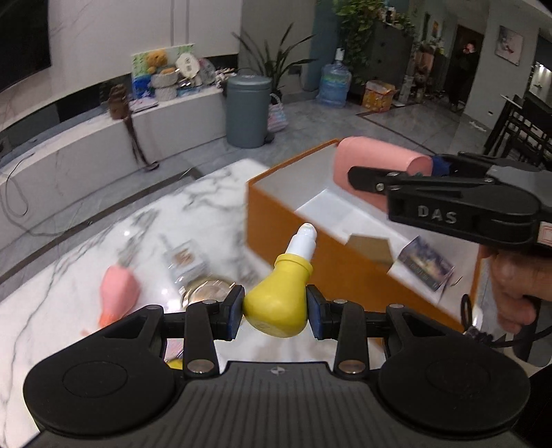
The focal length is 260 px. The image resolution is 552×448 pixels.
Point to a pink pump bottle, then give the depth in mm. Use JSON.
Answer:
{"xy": [117, 293], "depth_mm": 261}

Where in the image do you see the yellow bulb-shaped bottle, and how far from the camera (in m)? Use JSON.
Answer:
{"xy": [276, 303], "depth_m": 0.121}

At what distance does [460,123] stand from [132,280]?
13.363ft

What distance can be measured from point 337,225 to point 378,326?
34.9 centimetres

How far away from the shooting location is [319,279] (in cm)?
29.2

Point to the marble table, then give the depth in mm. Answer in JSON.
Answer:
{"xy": [86, 262], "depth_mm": 329}

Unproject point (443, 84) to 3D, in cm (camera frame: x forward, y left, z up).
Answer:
(372.1, -331.3, 289.2)

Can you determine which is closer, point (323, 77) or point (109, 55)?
point (109, 55)

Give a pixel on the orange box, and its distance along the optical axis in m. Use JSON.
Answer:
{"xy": [276, 221], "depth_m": 0.298}

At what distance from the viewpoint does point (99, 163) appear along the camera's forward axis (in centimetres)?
100.9

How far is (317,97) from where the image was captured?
220.8cm

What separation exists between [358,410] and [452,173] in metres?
0.195

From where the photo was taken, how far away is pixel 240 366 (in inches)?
2.39

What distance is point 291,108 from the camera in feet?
6.559

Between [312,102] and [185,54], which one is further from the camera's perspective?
[312,102]

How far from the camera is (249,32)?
1379mm

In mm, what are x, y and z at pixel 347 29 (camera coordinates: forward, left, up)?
(1818, -662, 1890)

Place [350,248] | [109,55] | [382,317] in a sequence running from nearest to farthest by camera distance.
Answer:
[382,317]
[350,248]
[109,55]

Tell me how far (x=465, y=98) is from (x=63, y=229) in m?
5.460

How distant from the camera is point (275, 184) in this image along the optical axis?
1.146 ft

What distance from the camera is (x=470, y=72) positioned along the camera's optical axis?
9.479 ft
